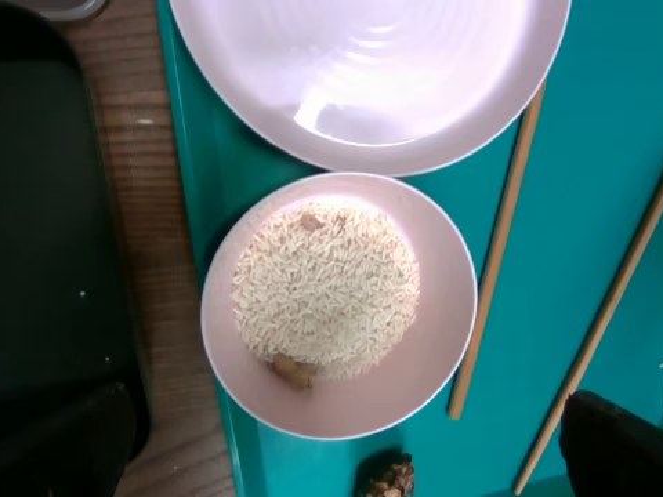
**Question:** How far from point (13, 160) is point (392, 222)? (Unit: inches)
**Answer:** About 6.8 inches

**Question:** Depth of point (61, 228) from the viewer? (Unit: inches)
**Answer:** About 8.2 inches

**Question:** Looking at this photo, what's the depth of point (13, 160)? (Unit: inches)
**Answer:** About 7.9 inches

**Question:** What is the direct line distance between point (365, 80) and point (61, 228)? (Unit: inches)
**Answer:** About 6.2 inches

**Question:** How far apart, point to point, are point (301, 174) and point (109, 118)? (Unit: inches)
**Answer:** About 3.5 inches

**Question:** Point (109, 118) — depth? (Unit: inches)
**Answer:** About 8.1 inches

